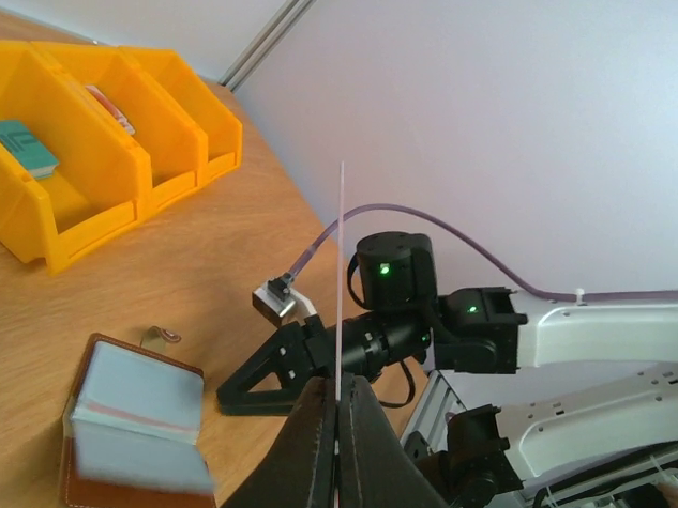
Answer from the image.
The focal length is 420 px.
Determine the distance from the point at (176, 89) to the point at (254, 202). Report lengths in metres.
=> 0.196
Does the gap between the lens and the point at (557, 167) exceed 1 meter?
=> nope
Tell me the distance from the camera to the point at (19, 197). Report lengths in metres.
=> 0.290
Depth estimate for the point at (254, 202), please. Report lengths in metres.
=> 0.664
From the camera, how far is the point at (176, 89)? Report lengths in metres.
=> 0.586
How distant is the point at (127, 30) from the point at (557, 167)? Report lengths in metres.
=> 0.710
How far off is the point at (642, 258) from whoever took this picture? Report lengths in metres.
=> 0.645
